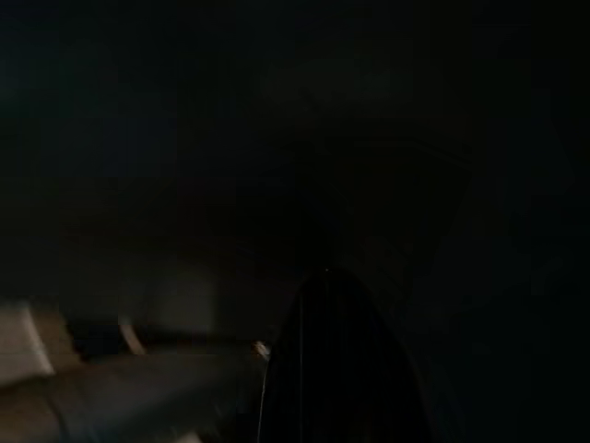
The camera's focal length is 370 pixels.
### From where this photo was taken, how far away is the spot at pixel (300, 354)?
7.3 centimeters

